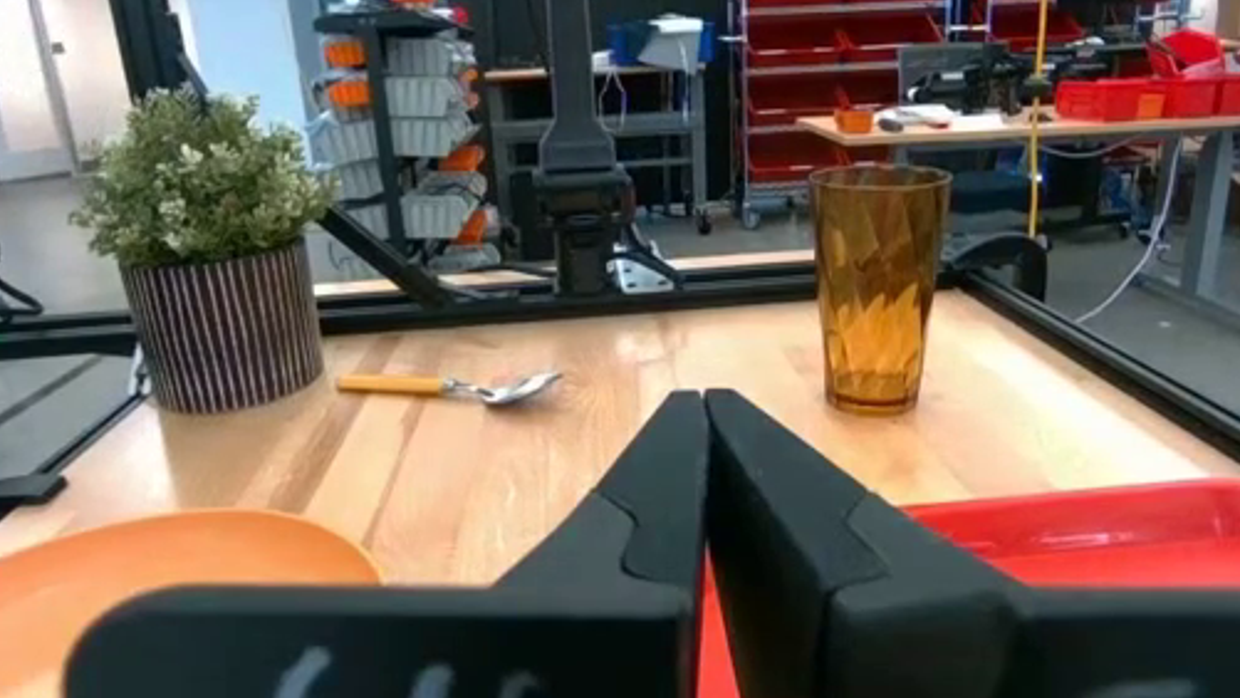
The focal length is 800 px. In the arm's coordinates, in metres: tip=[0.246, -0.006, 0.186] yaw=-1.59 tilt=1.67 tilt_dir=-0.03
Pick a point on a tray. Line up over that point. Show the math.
Tray: pixel (1186, 535)
Going straight down, the gripper lands: below the picture
Error right in the picture: about 0.254 m
Error up in the picture: about 0.234 m
Picture right, in the arm's axes = (cos(yaw), sin(yaw)) = (cos(-1.59), sin(-1.59)) = (-0.019, -1.000)
Picture up, in the arm's axes = (-sin(yaw), cos(yaw)) = (1.000, -0.019)
Move = error right * picture right + error up * picture up = 0.254 * (-0.019, -1.000) + 0.234 * (1.000, -0.019) = (0.229, -0.258) m
Goal = tip + move = (0.246, -0.006) + (0.229, -0.258) = (0.475, -0.264) m
Distance to move = sqrt(0.229^2 + (-0.258)^2) = 0.345 m
Lined up to begin with (within 0.02 m)? 0.345 >= 0.02, so no
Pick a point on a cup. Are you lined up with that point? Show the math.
Cup: pixel (877, 204)
Going straight down, the gripper lands: below the picture
Error right in the picture: about 0.149 m
Error up in the picture: about 0.388 m
Picture right, in the arm's axes = (cos(yaw), sin(yaw)) = (cos(-1.59), sin(-1.59)) = (-0.019, -1.000)
Picture up, in the arm's axes = (-sin(yaw), cos(yaw)) = (1.000, -0.019)
Move = error right * picture right + error up * picture up = 0.149 * (-0.019, -1.000) + 0.388 * (1.000, -0.019) = (0.385, -0.156) m
Goal = tip + move = (0.246, -0.006) + (0.385, -0.156) = (0.631, -0.162) m
Distance to move = sqrt(0.385^2 + (-0.156)^2) = 0.415 m
Lined up (within 0.02 m)? 0.415 >= 0.02, so no
